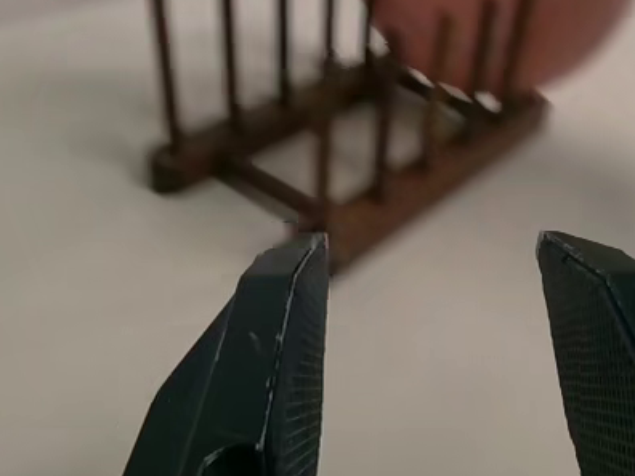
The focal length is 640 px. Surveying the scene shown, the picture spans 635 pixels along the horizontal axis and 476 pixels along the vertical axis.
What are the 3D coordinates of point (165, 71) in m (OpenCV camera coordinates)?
(-0.069, -0.076, 0.293)

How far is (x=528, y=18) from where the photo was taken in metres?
0.316

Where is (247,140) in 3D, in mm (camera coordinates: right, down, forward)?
(-36, -51, 334)

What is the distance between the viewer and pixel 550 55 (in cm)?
32.9

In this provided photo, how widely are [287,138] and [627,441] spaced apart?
303 millimetres

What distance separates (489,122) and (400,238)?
0.106m

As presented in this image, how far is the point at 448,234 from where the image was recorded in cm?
30.0

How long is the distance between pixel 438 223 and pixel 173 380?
0.248 metres

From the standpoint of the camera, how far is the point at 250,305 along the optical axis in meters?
0.077

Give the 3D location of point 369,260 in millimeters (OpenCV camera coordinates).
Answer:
(24, 10, 284)

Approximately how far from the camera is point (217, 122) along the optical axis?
0.338m

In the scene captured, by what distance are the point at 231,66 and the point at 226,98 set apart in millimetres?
17

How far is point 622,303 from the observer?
7.2 cm

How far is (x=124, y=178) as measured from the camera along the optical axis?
0.322 m

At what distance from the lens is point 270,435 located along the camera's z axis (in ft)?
0.208

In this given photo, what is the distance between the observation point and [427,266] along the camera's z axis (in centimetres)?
28.1
